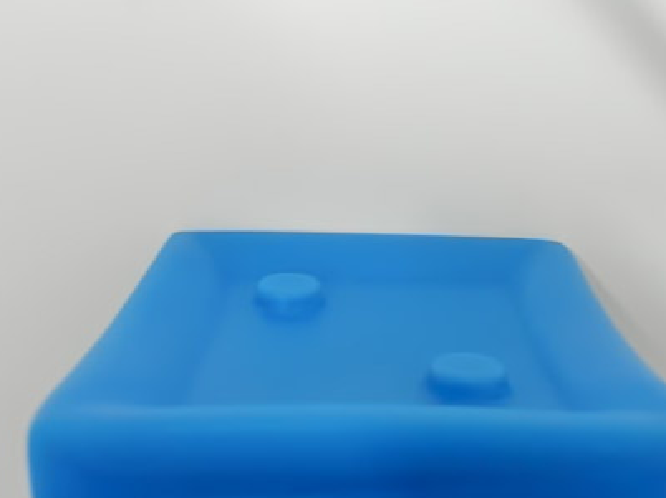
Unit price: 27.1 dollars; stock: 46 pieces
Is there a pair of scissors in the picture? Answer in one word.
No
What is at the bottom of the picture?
A blue tray-like object with raised edges
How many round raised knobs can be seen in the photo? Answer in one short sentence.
Two round raised knobs can be seen.
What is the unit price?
The unit price is 27.1 dollars.
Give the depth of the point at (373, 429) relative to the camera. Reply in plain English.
Around 2.7 inches.
